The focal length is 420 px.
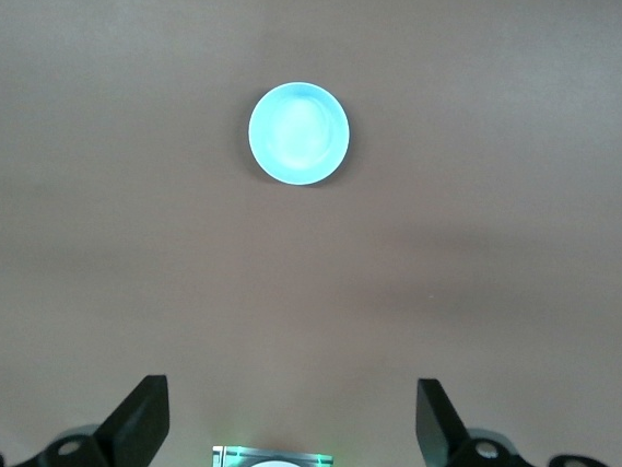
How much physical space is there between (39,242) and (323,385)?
0.455 m

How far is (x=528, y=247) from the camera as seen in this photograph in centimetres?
59.6

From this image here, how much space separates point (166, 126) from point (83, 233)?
19.0 cm

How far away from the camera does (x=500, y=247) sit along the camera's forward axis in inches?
23.44

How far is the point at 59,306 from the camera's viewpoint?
2.020 feet

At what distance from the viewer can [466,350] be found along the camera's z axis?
0.641 metres

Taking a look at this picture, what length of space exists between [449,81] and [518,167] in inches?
5.97

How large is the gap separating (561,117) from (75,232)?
671mm

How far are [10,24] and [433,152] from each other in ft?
1.780

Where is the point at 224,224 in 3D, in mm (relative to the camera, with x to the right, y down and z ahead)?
(-118, -12, 584)

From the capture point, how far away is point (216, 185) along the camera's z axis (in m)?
0.569

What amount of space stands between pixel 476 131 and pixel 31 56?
56.6 cm

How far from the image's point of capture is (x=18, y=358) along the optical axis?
2.093 feet

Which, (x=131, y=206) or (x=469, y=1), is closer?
(x=469, y=1)

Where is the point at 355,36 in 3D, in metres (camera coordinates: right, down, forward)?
(0.055, -0.243, 0.519)

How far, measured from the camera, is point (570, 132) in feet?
1.808

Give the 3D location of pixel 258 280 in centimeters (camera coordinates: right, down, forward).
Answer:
(-7.4, 6.7, 60.6)

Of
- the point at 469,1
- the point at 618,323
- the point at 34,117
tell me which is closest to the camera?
the point at 469,1

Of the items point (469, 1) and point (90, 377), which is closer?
point (469, 1)

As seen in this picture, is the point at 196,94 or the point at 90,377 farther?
the point at 90,377

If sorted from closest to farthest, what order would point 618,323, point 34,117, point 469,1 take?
point 469,1 → point 34,117 → point 618,323

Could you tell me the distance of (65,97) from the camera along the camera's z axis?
53.6 centimetres

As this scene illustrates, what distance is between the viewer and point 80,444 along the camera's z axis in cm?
11.0
